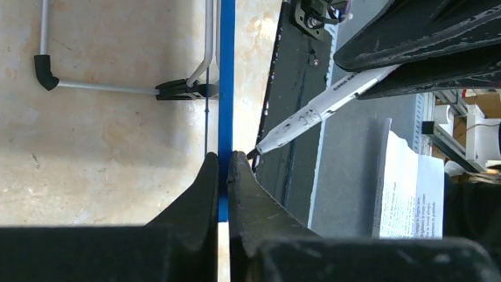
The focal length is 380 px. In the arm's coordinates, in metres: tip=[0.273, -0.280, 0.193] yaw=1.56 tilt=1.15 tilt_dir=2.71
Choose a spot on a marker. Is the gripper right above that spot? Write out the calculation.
Marker: at (358, 81)
Spot straight below the gripper: (63, 158)
Gap right in the image ≈ 0.040 m
Gap up in the image ≈ 0.031 m
Image right, in the arm's axes = (cos(yaw), sin(yaw)) = (cos(1.56), sin(1.56)) = (0.011, 1.000)
Image up, in the arm's axes = (-sin(yaw), cos(yaw)) = (-1.000, 0.011)
Move = gap right × image right + gap up × image up = 0.040 × (0.011, 1.000) + 0.031 × (-1.000, 0.011) = (-0.031, 0.040) m
Goal = tip + move = (0.273, -0.280) + (-0.031, 0.040) = (0.242, -0.240) m
Distance to move = √((-0.031)² + 0.040²) = 0.051 m
Lined up (within 0.02 m)? 0.051 ≥ 0.02, so no
